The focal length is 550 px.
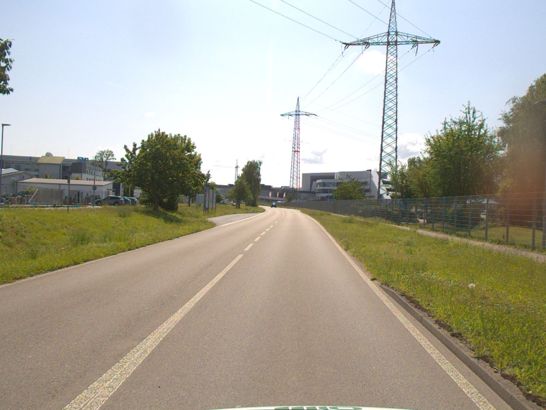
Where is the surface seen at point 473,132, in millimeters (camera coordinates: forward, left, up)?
(38382, -14084, 4845)

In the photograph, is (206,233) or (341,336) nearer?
(341,336)

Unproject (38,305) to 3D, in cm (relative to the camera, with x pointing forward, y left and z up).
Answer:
(833, 350, -142)

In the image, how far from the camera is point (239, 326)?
6997mm

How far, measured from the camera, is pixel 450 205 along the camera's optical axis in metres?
30.9

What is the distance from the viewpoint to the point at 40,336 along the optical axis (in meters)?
6.39

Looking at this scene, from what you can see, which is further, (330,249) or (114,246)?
(330,249)

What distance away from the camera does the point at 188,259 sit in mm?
15077

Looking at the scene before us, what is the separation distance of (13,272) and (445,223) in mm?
25869

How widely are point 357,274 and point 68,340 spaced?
24.1 feet

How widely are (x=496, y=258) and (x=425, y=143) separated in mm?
26134

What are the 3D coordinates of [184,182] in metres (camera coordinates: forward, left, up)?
(39.70, 6.38, 1.56)

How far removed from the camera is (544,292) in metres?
8.96

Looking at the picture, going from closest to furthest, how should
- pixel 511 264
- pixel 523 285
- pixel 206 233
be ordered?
pixel 523 285, pixel 511 264, pixel 206 233

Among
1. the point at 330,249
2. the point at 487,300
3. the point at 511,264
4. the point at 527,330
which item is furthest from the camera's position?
the point at 330,249

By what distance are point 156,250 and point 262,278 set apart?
25.0ft

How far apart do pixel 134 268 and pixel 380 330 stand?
307 inches

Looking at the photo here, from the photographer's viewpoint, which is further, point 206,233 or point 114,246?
point 206,233

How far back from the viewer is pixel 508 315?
650cm

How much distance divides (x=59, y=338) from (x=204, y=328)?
1646 millimetres

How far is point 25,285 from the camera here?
33.6 ft

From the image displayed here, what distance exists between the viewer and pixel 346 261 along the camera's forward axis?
15162 millimetres

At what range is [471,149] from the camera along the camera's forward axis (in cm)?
3461
